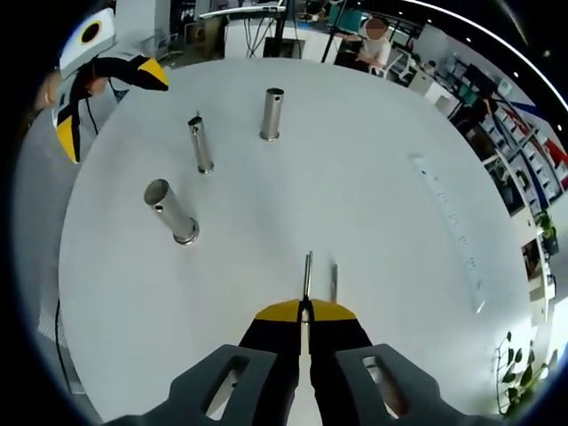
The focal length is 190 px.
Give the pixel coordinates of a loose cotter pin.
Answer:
[307,271]

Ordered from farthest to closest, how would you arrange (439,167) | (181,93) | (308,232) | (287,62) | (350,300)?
(287,62)
(439,167)
(181,93)
(308,232)
(350,300)

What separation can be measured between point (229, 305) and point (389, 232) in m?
0.176

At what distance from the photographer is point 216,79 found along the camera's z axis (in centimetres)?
29.2

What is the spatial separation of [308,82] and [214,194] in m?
0.340

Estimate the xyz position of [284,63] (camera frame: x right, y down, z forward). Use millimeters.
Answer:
(-29, -419, 389)

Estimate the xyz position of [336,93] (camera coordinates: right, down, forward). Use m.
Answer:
(0.089, -0.262, 0.333)

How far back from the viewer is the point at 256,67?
34.5 centimetres

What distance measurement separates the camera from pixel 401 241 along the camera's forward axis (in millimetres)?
189

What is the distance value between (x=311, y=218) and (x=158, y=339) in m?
0.183

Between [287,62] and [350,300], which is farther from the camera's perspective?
[287,62]

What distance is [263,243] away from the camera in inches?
6.29

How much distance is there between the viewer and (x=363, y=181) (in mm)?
219

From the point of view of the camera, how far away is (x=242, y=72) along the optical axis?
322 mm

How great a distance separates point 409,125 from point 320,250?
0.396 metres

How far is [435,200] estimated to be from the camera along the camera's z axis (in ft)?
0.788

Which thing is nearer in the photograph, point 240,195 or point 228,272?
point 228,272

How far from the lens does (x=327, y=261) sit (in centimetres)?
16.4
